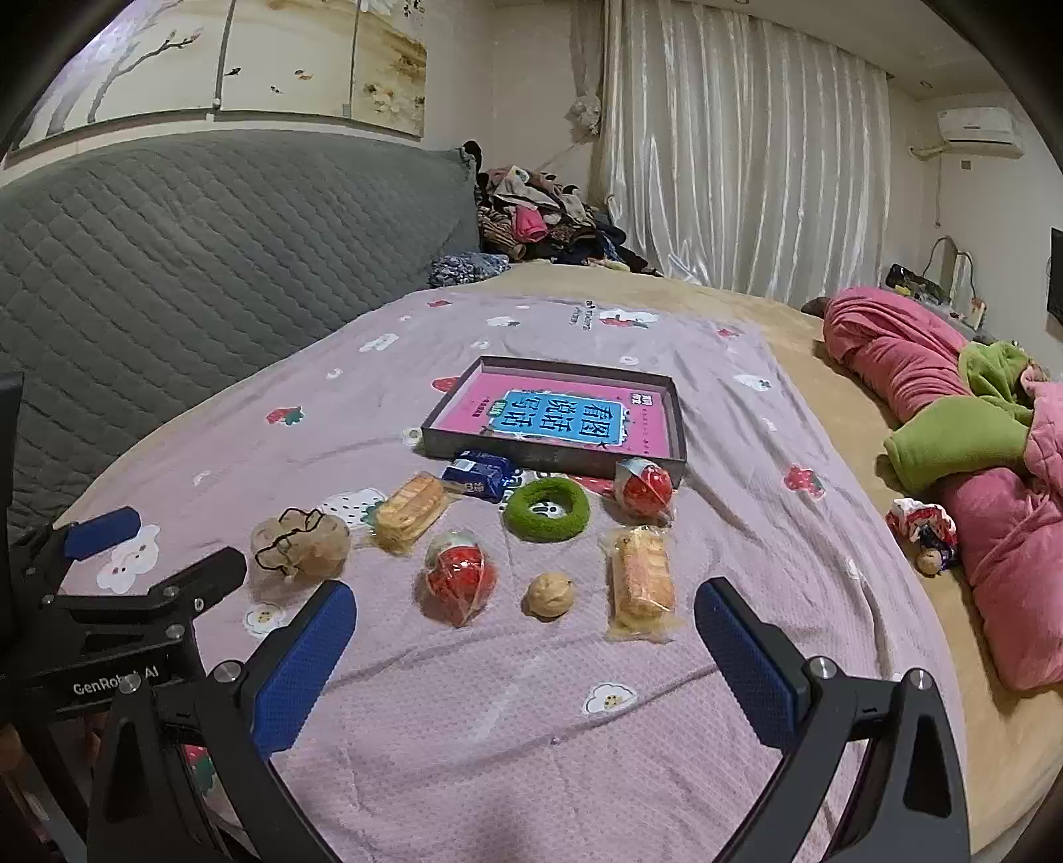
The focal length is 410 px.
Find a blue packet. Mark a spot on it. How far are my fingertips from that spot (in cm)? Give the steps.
Where the fingertips would meet: pixel (531, 577), depth ≈ 12.9 cm
Blue packet: pixel (482, 474), depth ≈ 40.6 cm
Ahead = object depth - fingertip depth = 40.6 - 12.9 = 27.7 cm
Right of the fingertips ≈ -4.7 cm
Down from the fingertips ≈ -2.6 cm
Straight-line distance = sqrt(ahead^2 + right^2 + down^2) = sqrt(27.7^2 + (-4.7)^2 + (-2.6)^2) = 28.2 cm
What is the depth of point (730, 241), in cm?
212.4
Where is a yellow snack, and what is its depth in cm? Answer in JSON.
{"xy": [407, 514], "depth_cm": 34.1}
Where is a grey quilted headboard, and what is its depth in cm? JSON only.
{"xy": [345, 214], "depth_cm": 87.7}
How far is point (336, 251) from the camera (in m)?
0.880
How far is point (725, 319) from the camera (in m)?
1.020
